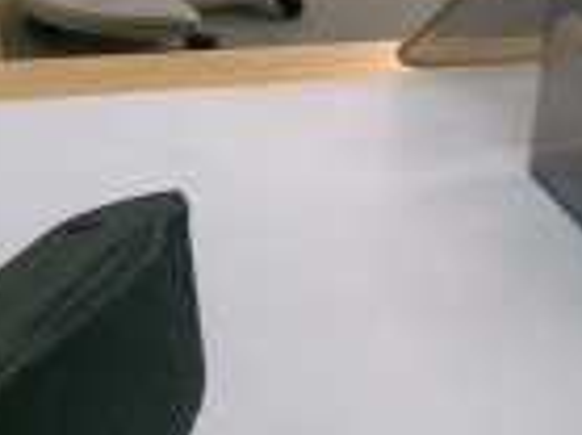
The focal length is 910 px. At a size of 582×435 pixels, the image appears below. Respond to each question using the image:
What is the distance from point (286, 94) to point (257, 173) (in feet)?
0.247

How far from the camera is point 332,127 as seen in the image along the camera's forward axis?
400 millimetres

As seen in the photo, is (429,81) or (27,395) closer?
(27,395)

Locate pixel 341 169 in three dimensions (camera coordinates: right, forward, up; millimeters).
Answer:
(21, 368, 19)

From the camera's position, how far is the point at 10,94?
473 millimetres

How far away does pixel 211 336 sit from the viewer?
283 mm

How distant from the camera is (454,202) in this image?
13.66 inches

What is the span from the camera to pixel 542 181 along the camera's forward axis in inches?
14.02

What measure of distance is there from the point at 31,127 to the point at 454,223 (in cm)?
17.8

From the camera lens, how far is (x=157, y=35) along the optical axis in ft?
6.573

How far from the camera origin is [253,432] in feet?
0.813

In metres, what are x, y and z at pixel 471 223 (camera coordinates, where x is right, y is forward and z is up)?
(0.066, 0.333, -0.003)

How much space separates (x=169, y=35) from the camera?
2008mm

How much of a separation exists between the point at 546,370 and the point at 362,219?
10.0 cm

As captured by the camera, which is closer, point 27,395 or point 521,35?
point 27,395

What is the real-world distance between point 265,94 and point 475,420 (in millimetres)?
222

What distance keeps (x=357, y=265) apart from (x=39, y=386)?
0.243 metres

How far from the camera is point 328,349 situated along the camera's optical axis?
0.905 ft

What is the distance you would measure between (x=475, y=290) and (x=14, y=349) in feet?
0.791

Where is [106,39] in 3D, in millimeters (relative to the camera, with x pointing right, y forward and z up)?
(-370, 2039, 376)
